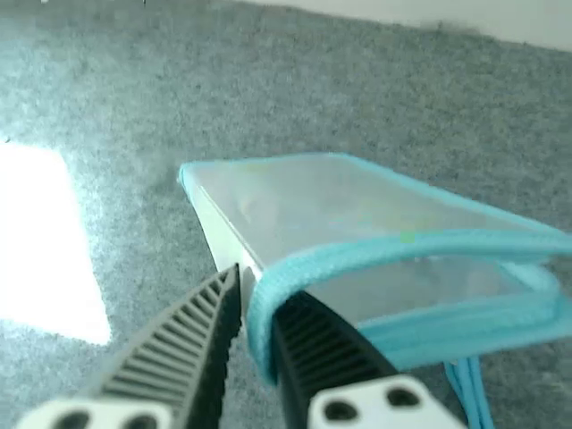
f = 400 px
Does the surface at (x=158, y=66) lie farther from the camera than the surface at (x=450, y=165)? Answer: Yes.
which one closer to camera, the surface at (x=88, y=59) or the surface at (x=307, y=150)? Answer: The surface at (x=307, y=150).
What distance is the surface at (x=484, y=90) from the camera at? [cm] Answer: 31.9 cm.
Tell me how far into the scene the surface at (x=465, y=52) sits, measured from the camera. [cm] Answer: 34.0 cm.
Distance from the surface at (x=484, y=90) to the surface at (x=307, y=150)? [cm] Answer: 15.1 cm.
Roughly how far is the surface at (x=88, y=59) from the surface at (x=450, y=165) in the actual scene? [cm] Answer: 31.0 cm.
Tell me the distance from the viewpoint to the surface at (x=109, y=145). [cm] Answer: 30.9 cm.
